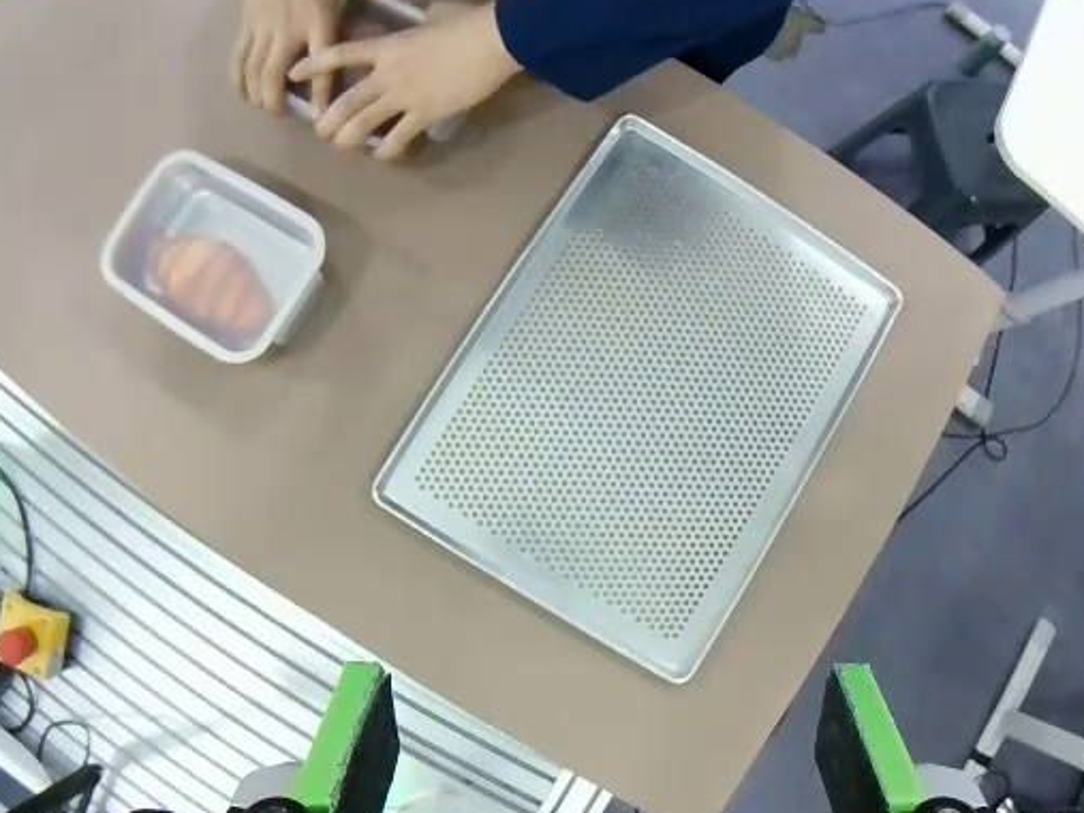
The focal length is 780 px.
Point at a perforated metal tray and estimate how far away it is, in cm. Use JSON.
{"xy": [614, 446], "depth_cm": 64.3}
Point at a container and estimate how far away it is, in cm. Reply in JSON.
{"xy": [191, 195], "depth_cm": 60.1}
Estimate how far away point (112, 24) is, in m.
0.606
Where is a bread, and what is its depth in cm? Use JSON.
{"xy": [210, 285], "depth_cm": 57.1}
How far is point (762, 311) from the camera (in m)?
0.662
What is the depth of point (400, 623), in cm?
61.7
